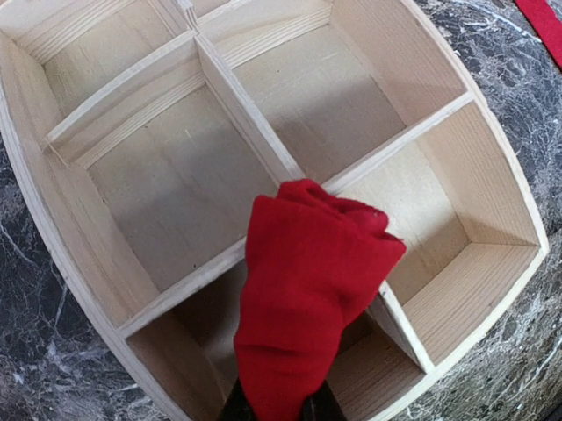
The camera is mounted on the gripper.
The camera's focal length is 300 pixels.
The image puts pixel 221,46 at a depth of 11.5 centimeters.
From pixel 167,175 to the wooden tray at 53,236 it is 6.2 centimeters.
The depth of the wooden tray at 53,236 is 7.5 centimeters.
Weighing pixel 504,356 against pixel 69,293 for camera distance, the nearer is pixel 69,293.
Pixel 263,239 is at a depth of 7.4 centimeters.
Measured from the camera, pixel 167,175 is 12.9 centimeters away.
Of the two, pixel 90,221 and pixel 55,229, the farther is pixel 90,221.
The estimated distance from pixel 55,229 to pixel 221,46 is 9.7 centimeters.
